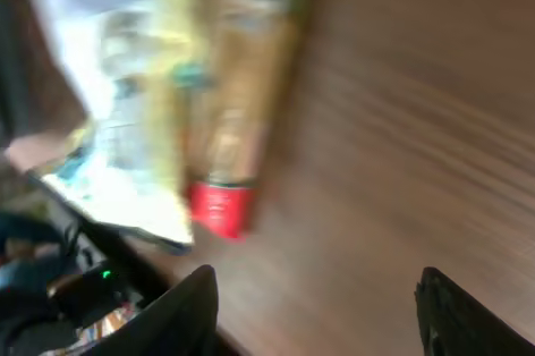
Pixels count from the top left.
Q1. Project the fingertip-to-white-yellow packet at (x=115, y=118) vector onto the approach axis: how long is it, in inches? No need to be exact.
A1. About 6in.

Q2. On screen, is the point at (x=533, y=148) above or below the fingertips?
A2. Above.

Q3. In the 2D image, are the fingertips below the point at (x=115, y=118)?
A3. Yes.

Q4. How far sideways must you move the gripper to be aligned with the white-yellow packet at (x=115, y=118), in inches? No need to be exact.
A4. Left 5in.

